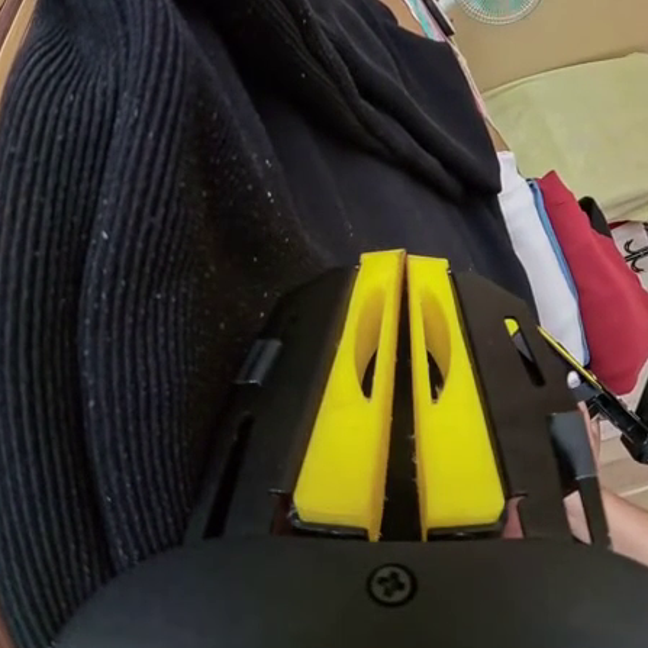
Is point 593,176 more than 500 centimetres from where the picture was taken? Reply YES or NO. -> NO
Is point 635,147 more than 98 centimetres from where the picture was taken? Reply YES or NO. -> YES
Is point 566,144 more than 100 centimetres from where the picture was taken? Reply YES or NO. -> YES
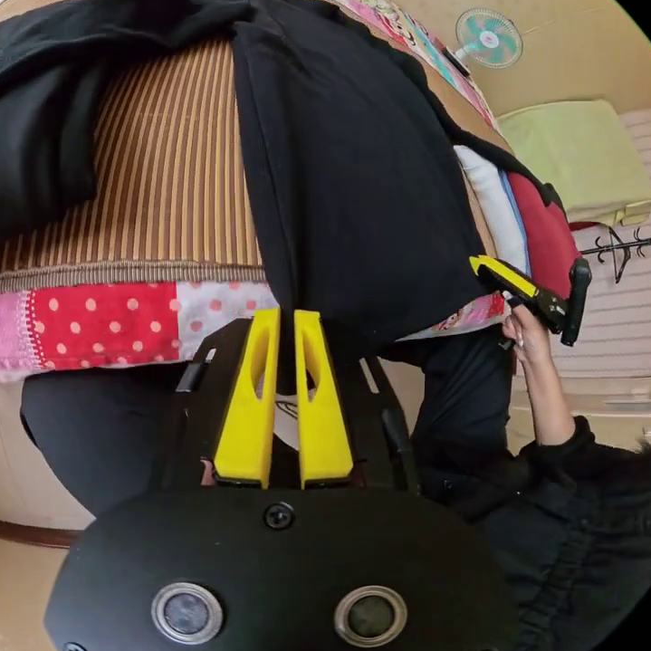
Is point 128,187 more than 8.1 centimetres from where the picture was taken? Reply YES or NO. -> YES
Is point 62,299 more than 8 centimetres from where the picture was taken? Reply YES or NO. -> YES
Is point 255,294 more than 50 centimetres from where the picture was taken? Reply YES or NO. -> NO
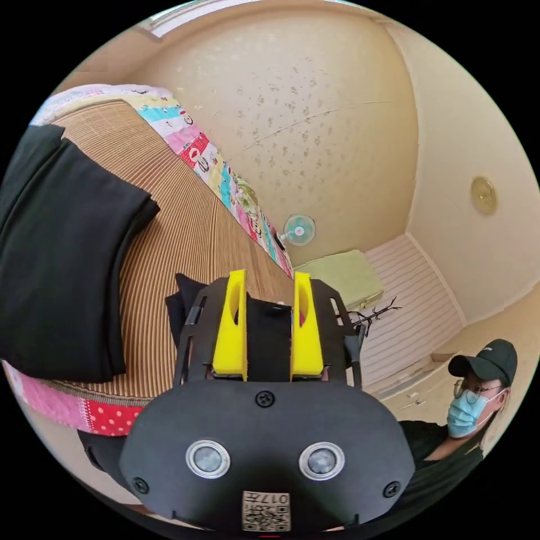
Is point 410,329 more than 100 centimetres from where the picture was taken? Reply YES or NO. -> YES
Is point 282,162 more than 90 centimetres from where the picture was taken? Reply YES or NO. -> YES
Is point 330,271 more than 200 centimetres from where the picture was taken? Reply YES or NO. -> YES
